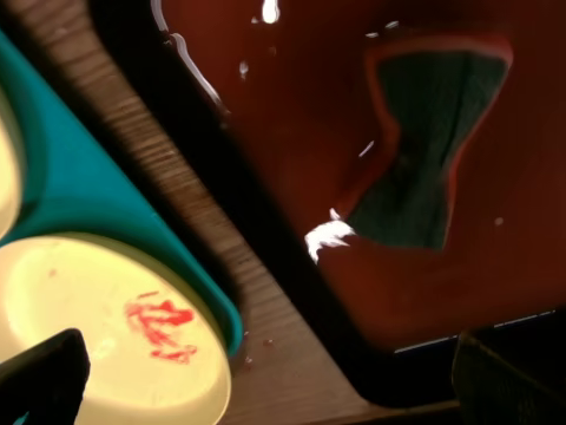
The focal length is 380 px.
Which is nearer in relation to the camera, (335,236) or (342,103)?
(342,103)

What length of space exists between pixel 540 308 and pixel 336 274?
0.391ft

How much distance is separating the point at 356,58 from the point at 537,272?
0.15m

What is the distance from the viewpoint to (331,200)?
0.20 m

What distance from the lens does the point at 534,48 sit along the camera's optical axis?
157 millimetres

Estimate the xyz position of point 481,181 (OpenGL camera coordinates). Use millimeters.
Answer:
(97, 15, -189)

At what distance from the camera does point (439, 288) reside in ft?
0.74

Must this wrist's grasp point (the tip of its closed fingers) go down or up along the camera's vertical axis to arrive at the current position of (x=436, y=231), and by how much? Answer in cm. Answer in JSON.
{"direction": "up", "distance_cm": 2.6}

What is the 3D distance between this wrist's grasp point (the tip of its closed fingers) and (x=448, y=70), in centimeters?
11.7

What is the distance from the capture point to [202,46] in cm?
16.9

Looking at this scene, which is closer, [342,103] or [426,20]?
[426,20]

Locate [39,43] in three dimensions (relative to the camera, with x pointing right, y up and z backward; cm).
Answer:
(-11.8, 8.2, -17.9)

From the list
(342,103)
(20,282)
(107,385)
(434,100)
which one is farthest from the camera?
(107,385)

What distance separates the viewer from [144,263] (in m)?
0.23

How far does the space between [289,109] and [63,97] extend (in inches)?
4.63

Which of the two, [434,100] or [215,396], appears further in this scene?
[215,396]

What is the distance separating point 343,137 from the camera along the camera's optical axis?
185 millimetres

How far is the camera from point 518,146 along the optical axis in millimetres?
179

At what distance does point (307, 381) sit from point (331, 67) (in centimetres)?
22.9

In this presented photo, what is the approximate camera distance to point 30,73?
179mm

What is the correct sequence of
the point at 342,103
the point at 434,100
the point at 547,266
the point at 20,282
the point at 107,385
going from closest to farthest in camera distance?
the point at 434,100
the point at 342,103
the point at 547,266
the point at 20,282
the point at 107,385

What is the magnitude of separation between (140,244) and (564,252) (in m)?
0.24

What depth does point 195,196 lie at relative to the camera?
0.21 m

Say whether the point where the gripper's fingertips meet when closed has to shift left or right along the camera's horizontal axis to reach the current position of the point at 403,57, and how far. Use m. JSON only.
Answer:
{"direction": "right", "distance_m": 0.049}

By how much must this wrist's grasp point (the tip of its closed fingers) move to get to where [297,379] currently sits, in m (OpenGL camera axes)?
(0.015, -0.093, -0.197)

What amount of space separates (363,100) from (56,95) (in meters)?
0.15

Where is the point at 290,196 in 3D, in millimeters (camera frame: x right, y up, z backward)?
(4, 8, -205)
